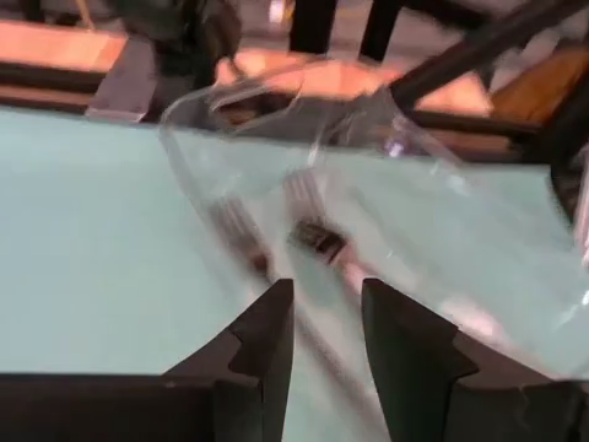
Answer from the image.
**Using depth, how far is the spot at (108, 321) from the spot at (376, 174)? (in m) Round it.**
0.25 m

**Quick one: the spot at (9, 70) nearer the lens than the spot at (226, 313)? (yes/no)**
no

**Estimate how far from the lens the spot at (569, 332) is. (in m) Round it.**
0.29 m

